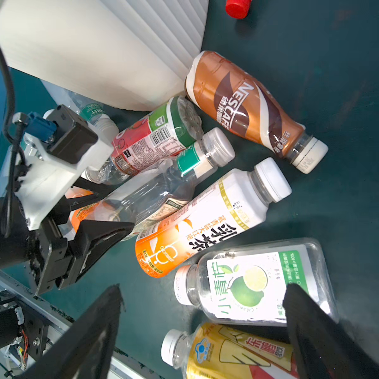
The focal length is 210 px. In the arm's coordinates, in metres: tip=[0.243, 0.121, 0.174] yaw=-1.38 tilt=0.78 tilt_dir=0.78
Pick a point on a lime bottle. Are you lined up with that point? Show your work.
Lime bottle: pixel (252, 282)
Where the gripper would land if lowered vertically: (259, 249)
Offset right in the picture ≈ -0.008 m
Offset up in the picture ≈ -0.028 m
Picture right, in the arm's axes = (cos(yaw), sin(yaw)) = (cos(-1.38), sin(-1.38)) = (0.190, -0.982)
Picture up, in the arm's axes = (-sin(yaw), cos(yaw)) = (0.982, 0.190)
Move = offset right × picture right + offset up × picture up = -0.008 × (0.190, -0.982) + (-0.028) × (0.982, 0.190) = (-0.029, 0.003) m
Goal = tip + move = (0.243, 0.121) + (-0.029, 0.003) = (0.214, 0.124) m
Distance to move = √((-0.029)² + 0.003²) = 0.029 m
Lined up (within 0.02 m)? 0.029 ≥ 0.02, so no
